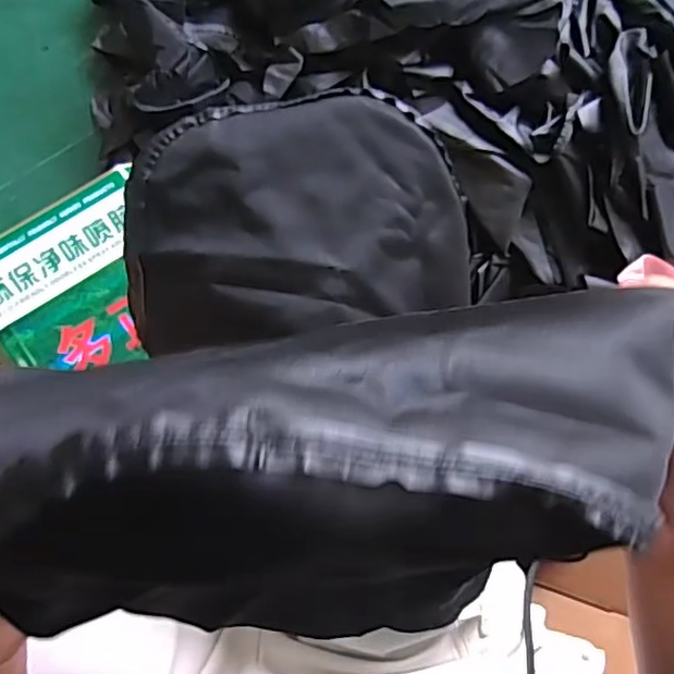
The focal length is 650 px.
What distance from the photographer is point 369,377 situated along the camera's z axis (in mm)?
170

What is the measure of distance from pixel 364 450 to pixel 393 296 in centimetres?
24.1

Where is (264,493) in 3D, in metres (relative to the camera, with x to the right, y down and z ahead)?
(-0.016, 0.036, 0.146)

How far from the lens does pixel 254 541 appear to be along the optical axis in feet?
0.53

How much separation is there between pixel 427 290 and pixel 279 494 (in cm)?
27.0

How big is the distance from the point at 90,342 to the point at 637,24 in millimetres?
728

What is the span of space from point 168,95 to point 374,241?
567 mm

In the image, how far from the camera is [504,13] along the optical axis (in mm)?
829

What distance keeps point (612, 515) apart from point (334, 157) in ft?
0.90

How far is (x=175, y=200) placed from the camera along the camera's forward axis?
0.38 metres

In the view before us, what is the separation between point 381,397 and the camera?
16.7cm

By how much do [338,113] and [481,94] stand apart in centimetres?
51.2

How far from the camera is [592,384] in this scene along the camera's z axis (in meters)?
0.18

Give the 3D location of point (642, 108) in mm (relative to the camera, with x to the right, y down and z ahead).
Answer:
(360, -268, 782)

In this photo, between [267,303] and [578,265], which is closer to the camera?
[267,303]

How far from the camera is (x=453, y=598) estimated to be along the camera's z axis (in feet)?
1.30

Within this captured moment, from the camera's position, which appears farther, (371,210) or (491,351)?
(371,210)

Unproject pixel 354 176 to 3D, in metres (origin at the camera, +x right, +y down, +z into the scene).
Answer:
(0.010, -0.092, 0.382)

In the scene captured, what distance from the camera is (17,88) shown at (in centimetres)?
90.4

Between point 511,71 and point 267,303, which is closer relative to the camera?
point 267,303

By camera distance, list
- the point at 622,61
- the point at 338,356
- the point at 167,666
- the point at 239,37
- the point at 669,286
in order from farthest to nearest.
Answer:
the point at 239,37
the point at 622,61
the point at 167,666
the point at 669,286
the point at 338,356

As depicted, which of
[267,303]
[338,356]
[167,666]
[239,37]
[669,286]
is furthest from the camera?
[239,37]

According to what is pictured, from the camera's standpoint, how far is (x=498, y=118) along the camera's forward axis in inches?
32.45
